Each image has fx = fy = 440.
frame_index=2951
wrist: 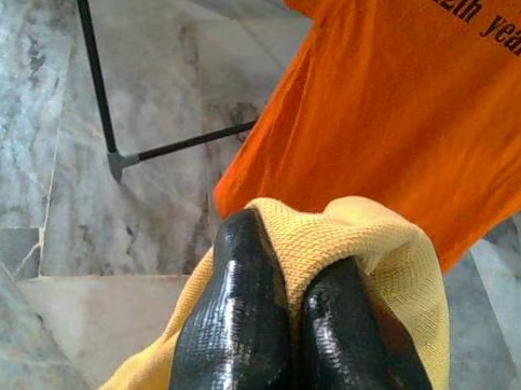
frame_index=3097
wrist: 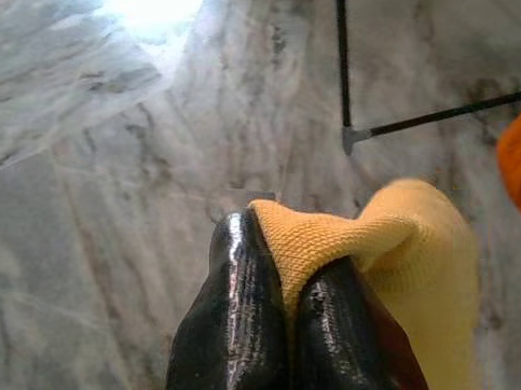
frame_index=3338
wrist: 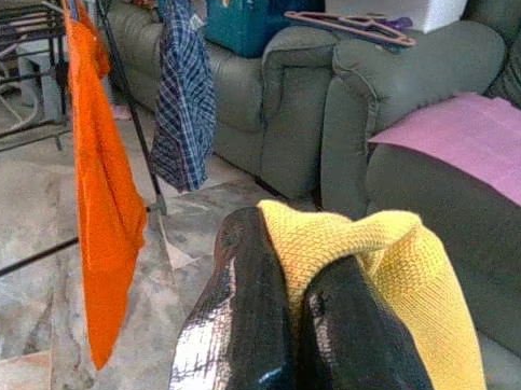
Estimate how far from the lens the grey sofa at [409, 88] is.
roughly 1052 millimetres
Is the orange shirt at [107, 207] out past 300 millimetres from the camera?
yes
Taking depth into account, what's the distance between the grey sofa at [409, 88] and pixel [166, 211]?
roughly 786 millimetres
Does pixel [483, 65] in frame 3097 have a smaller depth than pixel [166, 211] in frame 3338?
yes
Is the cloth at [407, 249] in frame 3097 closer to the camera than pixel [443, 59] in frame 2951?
yes
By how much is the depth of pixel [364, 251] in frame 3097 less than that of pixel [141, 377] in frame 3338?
846 millimetres
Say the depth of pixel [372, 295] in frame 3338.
roughly 65 millimetres
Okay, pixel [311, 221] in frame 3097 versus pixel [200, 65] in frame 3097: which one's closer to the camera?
pixel [311, 221] in frame 3097
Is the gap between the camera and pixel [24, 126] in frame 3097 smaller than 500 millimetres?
no
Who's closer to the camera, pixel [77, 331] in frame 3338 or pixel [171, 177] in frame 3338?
pixel [171, 177] in frame 3338
